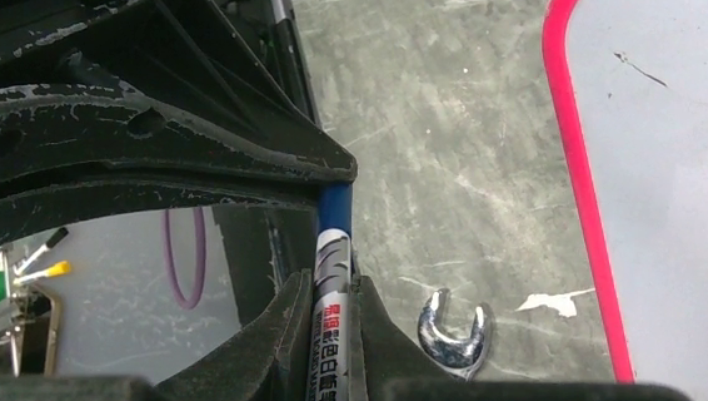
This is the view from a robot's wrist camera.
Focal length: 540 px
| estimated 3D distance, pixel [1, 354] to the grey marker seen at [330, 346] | 77.7 cm |
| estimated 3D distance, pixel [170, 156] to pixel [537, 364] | 24.8 cm |
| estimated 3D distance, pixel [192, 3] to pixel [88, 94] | 7.0 cm |
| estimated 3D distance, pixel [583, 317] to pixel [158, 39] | 25.1 cm |
